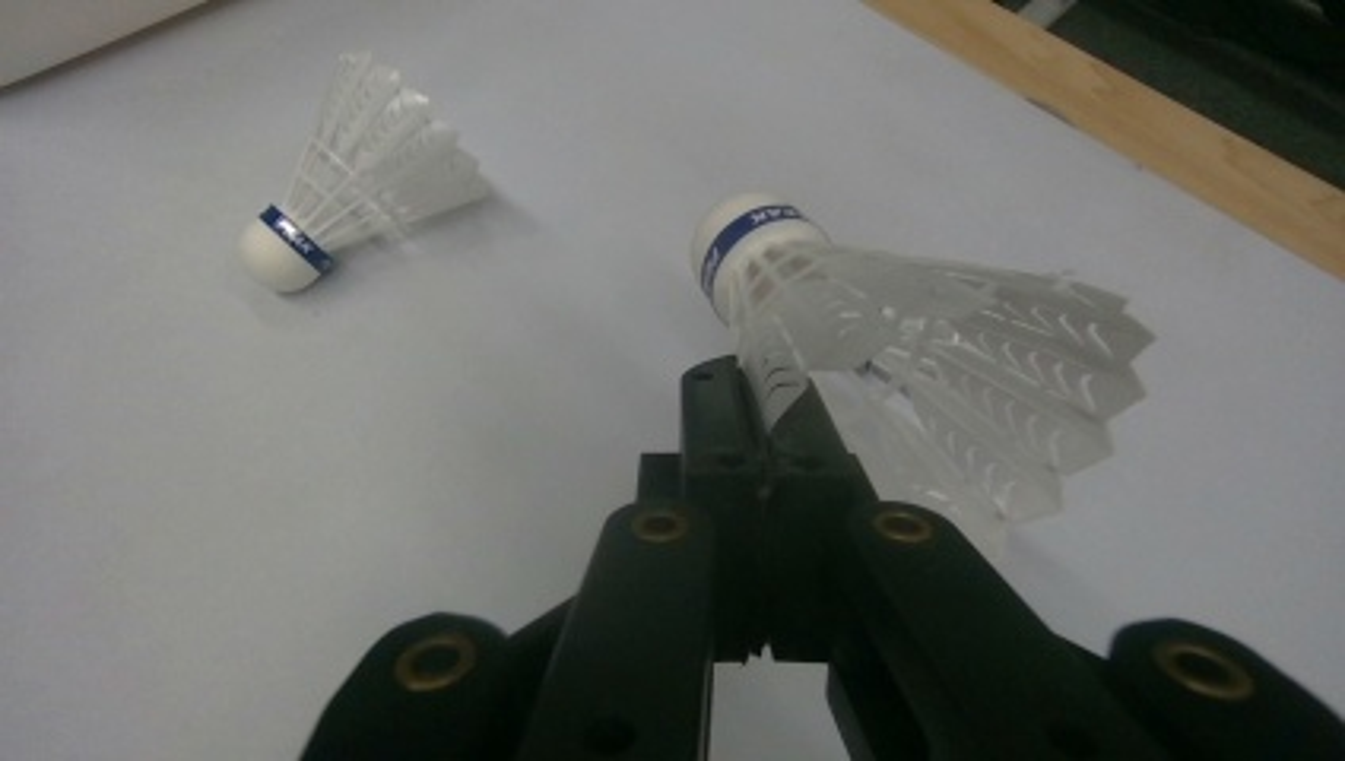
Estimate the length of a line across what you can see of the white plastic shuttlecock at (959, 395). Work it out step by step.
Actual size ~ 7.1 cm
Edges: (734, 332), (1110, 438)
Size in the image = sqrt((1110 - 734)**2 + (438 - 332)**2) = 391 px
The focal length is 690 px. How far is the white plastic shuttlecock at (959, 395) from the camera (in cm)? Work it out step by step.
Depth = focal length * actual size / size in the image = 690 * 7.1 / 391 = 12.5 cm
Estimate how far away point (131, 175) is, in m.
0.254
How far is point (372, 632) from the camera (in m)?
0.194
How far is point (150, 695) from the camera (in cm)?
18.0
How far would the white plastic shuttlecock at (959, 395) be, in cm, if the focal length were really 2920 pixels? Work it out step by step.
Depth = focal length * actual size / size in the image = 2920 * 7.1 / 391 = 53.0 cm
